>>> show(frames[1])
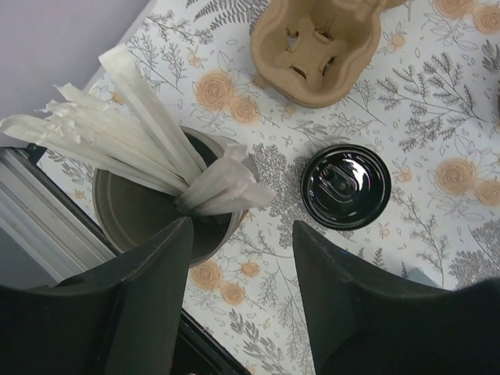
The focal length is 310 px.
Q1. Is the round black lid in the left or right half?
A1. right

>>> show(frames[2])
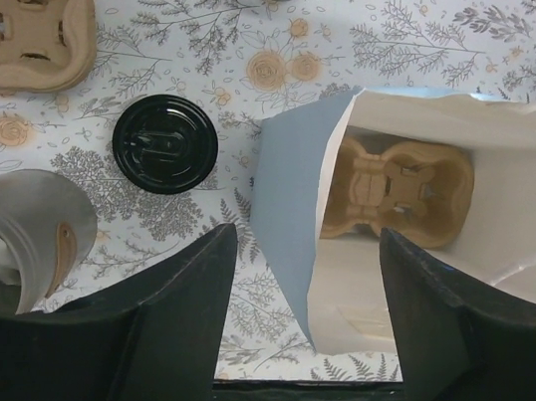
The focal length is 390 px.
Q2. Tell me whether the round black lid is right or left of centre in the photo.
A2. left

